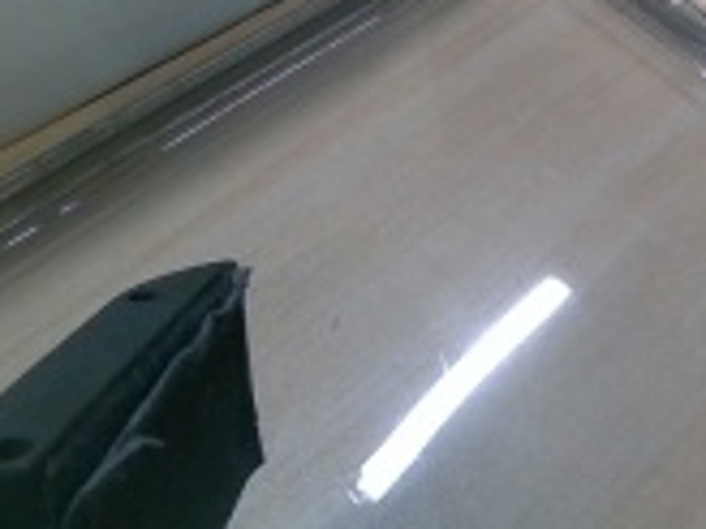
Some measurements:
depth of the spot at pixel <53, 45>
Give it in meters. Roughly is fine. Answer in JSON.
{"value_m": 0.16}
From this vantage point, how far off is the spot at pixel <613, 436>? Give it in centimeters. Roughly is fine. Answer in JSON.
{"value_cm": 15}
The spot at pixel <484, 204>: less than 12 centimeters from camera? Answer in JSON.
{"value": false}
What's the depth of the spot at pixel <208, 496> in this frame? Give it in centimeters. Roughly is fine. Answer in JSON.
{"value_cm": 9}
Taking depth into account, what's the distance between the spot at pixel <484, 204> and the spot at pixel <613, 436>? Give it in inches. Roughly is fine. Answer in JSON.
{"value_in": 2}
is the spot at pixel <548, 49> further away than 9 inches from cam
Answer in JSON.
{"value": false}
